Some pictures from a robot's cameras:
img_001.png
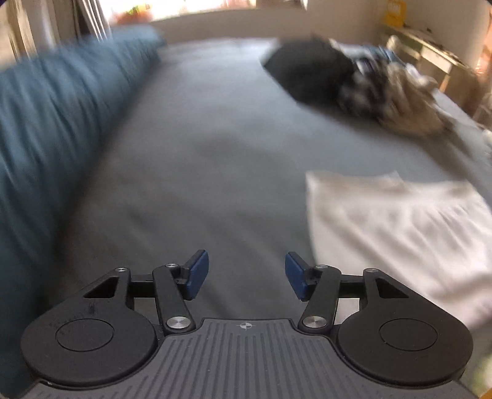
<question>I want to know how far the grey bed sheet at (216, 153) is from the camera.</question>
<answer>40 cm.</answer>
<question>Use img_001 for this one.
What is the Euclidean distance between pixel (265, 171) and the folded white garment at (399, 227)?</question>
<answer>25 cm.</answer>
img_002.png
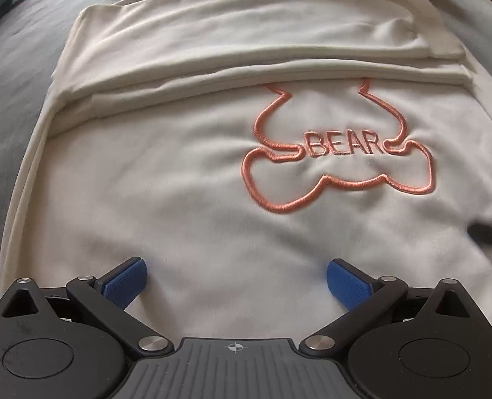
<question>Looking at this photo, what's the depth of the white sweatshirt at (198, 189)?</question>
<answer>16 cm.</answer>
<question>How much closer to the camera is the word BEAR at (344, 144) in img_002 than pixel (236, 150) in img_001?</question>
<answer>24 cm.</answer>
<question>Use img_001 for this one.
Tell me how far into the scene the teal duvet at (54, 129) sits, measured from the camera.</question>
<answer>26 cm.</answer>
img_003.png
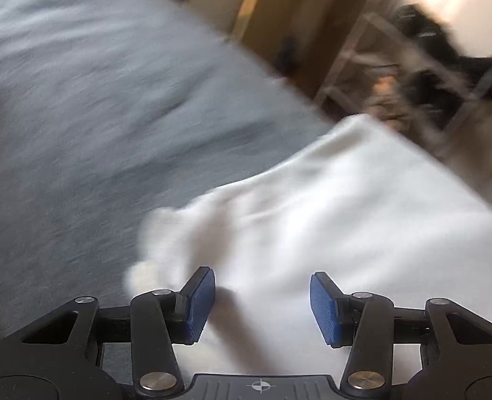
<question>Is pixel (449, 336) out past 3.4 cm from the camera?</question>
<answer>Yes.</answer>
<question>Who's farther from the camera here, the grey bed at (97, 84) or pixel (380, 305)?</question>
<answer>The grey bed at (97, 84).</answer>
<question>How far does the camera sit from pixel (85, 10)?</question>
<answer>46 cm.</answer>
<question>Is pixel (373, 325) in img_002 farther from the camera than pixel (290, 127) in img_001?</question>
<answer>No.</answer>
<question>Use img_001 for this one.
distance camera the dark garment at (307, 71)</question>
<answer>49 cm.</answer>
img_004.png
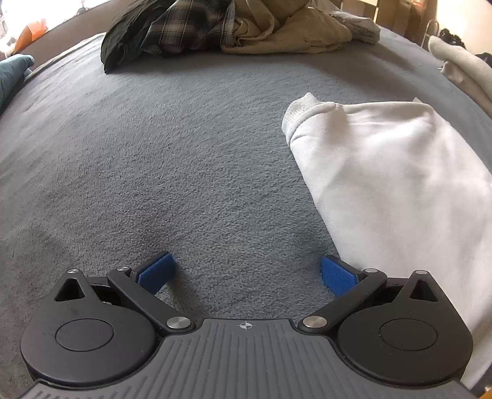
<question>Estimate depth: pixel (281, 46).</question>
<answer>29 cm.</answer>
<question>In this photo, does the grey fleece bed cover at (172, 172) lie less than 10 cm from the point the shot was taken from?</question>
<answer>No.</answer>
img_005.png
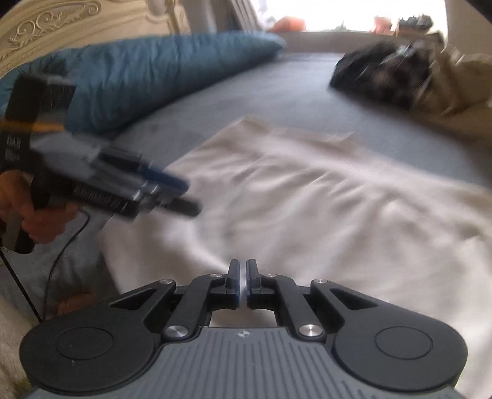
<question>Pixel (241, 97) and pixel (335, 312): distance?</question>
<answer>52 cm.</answer>
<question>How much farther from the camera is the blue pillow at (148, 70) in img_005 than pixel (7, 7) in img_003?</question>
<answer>12 cm.</answer>
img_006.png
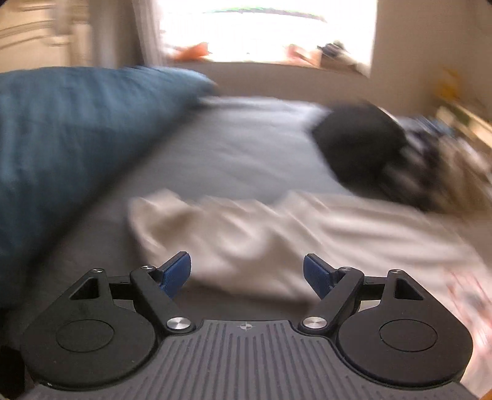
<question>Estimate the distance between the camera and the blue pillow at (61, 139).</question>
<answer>28 cm.</answer>
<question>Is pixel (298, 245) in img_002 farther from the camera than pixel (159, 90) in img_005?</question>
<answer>No.</answer>
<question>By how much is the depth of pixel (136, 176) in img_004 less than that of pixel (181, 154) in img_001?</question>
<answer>22 cm.</answer>
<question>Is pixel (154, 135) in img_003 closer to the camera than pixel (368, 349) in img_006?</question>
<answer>No.</answer>
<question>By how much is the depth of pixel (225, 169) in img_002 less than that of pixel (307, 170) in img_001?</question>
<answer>21 cm.</answer>
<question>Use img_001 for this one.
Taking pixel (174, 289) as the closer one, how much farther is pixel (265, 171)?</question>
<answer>30 cm.</answer>
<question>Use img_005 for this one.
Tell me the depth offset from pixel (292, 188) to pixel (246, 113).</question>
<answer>19 cm.</answer>
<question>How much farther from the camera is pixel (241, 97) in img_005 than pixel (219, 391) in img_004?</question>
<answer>45 cm.</answer>
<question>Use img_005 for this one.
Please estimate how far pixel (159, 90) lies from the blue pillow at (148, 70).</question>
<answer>7 cm.</answer>
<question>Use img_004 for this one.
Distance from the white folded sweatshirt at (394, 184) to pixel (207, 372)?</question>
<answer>16 cm.</answer>
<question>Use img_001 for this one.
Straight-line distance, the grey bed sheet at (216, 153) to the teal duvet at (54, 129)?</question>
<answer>29 cm.</answer>
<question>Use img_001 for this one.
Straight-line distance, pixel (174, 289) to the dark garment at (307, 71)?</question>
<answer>57 cm.</answer>
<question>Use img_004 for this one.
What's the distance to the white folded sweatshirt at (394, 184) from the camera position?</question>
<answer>15 cm.</answer>
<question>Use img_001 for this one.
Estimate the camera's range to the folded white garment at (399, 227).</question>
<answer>32 cm.</answer>
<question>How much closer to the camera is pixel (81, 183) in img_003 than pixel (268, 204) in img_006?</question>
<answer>10 cm.</answer>
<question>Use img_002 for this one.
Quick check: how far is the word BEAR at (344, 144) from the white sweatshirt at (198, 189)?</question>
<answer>10 cm.</answer>
